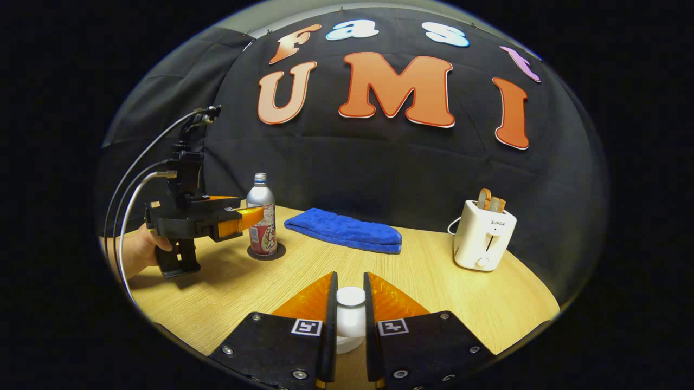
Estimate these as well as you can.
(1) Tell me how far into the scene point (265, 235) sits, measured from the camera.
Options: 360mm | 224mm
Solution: 360mm
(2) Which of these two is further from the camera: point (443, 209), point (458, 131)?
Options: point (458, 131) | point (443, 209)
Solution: point (443, 209)
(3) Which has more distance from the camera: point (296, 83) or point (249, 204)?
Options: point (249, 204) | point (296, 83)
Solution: point (296, 83)
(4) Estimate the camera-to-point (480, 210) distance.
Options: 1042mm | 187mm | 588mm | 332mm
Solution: 332mm
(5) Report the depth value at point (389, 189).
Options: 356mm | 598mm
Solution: 598mm
